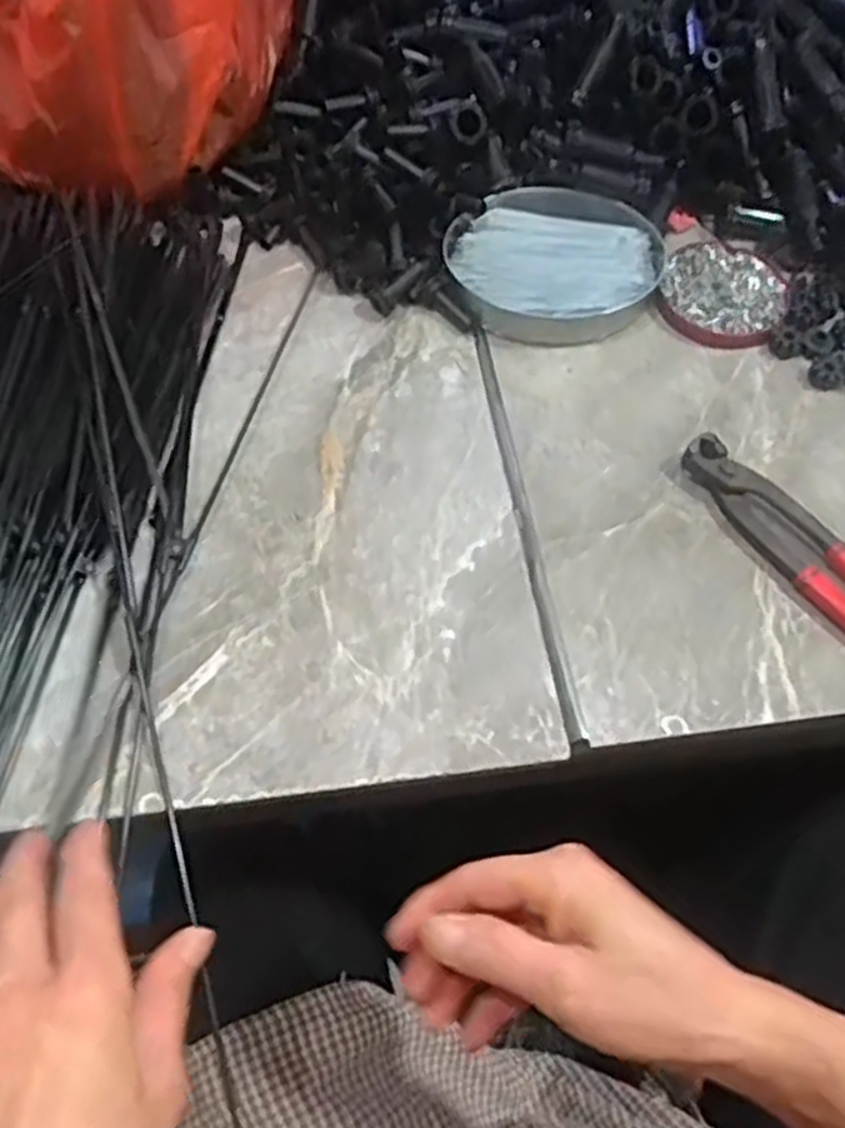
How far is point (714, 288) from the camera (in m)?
0.55
